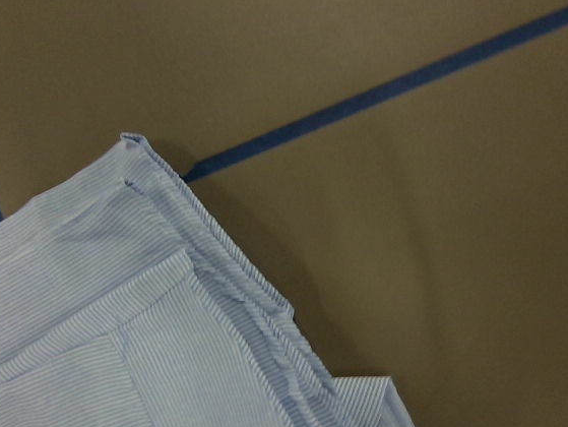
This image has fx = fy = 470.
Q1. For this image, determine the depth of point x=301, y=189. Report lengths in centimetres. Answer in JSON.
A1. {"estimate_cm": 27.7}

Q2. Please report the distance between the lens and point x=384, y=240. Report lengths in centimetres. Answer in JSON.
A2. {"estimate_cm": 27.1}

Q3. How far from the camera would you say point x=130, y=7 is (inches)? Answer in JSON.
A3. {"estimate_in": 11.4}

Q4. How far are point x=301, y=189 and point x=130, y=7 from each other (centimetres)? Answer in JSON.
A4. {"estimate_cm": 15.3}

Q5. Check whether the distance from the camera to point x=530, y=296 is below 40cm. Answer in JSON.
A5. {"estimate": true}

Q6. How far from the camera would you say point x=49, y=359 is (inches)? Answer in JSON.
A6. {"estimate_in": 11.5}

